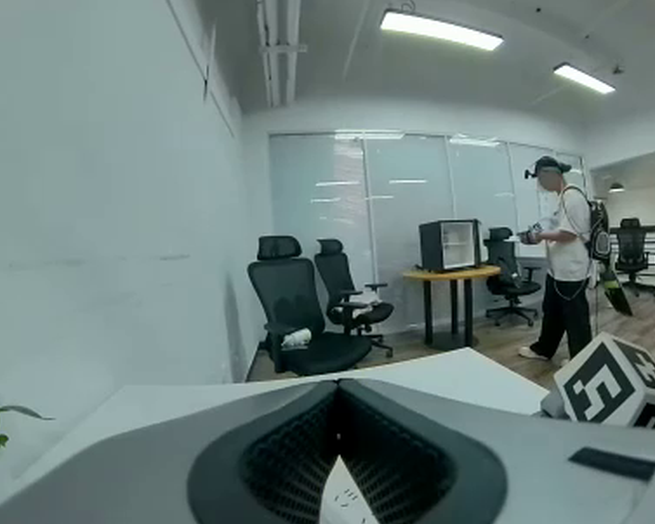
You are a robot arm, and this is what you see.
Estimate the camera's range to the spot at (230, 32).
1.85 metres
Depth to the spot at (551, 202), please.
3.33 metres
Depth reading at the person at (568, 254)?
1.43 metres
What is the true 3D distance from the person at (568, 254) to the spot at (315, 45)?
3.29 metres
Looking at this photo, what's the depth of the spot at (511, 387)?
0.43 metres
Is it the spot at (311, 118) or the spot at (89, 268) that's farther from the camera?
the spot at (311, 118)
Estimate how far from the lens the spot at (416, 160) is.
2.94 metres
